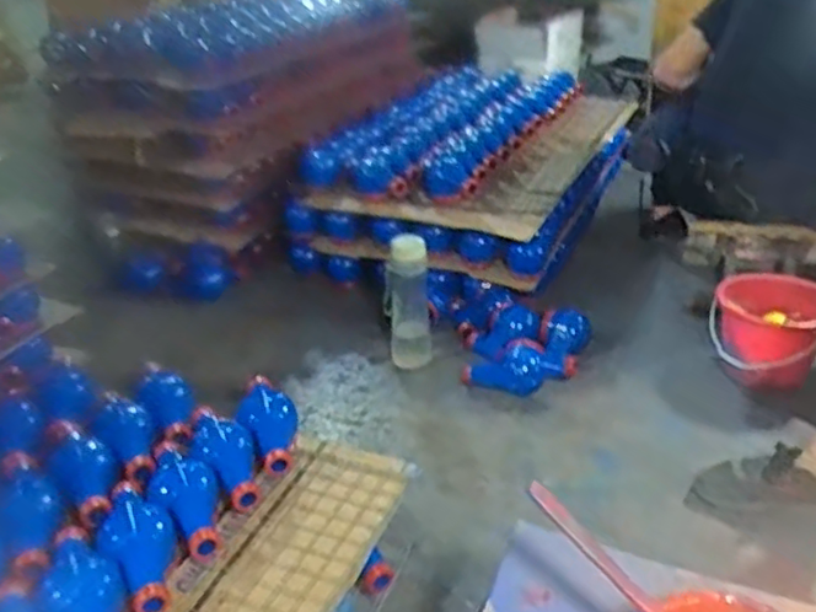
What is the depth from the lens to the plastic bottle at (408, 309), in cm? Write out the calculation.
Edge pixels: (403, 233), (410, 370)
Actual size parallel to the image plane ≈ 28.1 cm
Apparent size = √((410 − 403)² + (370 − 233)²) = 137 px
Focal length ≈ 750 px
Distance from the camera = focal length × actual size / apparent size = 750 × 28.1 / 137 = 153.8 cm
